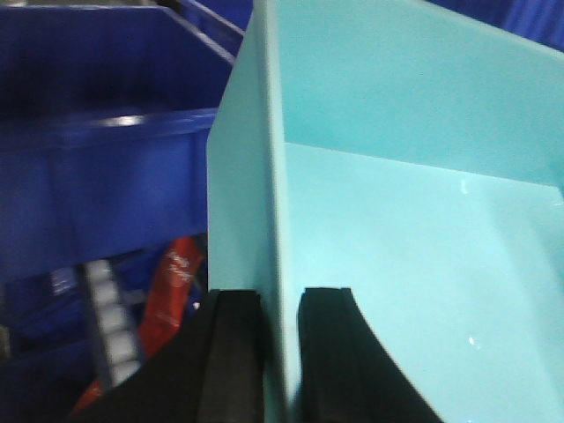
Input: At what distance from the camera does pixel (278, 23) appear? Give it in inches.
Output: 6.8 inches from the camera.
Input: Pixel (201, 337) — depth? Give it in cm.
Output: Its depth is about 9.0 centimetres.
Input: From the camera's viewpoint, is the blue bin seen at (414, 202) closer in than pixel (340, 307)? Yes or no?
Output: No.
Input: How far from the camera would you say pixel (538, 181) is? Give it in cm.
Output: I'd estimate 31.5 centimetres.
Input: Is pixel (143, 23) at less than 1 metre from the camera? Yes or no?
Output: Yes.
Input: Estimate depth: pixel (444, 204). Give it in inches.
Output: Maybe 10.4 inches.
